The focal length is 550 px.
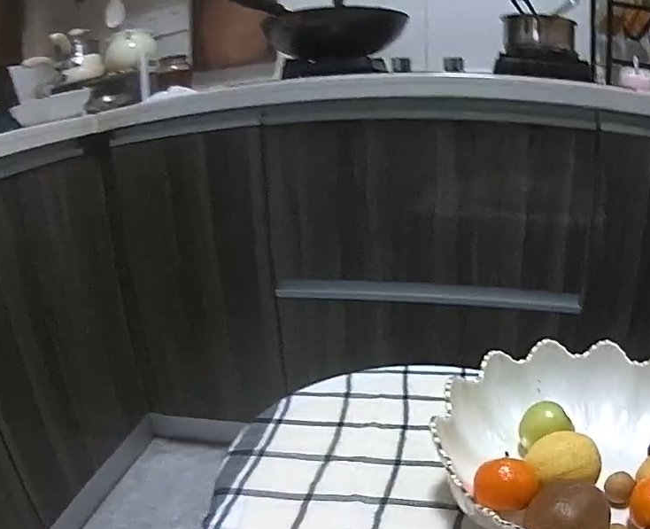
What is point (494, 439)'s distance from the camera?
0.431 m

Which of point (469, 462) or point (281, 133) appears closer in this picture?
point (469, 462)

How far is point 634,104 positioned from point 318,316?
71.0 centimetres

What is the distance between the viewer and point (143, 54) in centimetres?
144.2

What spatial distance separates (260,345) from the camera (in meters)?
1.138

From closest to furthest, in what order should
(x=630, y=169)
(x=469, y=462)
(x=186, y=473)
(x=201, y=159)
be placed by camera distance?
(x=469, y=462) < (x=630, y=169) < (x=201, y=159) < (x=186, y=473)

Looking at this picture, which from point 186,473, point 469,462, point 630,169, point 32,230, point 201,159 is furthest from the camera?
point 186,473

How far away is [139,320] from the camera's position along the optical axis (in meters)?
1.206

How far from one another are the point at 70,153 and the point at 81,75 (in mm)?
635

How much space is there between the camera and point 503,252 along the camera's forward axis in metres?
0.944

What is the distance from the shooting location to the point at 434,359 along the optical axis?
1038mm

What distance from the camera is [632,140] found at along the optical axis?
2.671ft

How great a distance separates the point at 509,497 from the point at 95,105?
4.683 ft

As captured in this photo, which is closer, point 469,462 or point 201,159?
point 469,462

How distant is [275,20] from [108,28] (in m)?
0.728

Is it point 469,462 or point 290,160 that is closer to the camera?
point 469,462

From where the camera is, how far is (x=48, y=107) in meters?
1.048

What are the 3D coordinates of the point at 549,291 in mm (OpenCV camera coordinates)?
(406, 37, 937)

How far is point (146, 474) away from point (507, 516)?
3.514 ft

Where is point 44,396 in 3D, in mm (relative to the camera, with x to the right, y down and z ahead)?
(-552, 220, 941)

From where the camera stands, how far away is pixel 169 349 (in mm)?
1209

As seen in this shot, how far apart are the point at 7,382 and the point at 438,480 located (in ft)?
2.615

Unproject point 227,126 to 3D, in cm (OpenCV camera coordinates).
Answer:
(-18.7, -26.8, 100.8)
